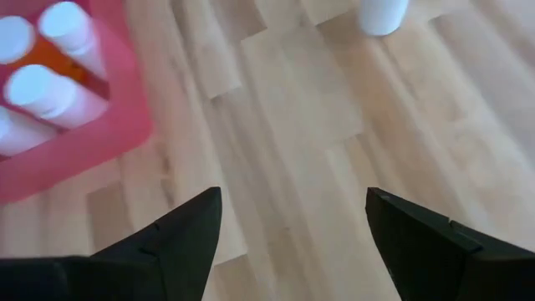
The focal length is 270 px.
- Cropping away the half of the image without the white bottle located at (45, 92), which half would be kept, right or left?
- left
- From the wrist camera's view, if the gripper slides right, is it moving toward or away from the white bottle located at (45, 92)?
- away from
